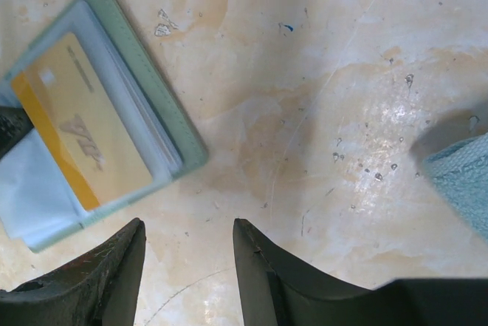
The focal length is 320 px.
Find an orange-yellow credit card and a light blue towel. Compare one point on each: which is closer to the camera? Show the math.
Orange-yellow credit card: at (58, 88), depth ≈ 17.3 cm
Light blue towel: at (469, 169), depth ≈ 11.4 cm
Comparison: 11.4 < 17.3
Answer: light blue towel
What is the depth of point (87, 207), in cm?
19.3
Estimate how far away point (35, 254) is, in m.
0.241
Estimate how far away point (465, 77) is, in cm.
12.2
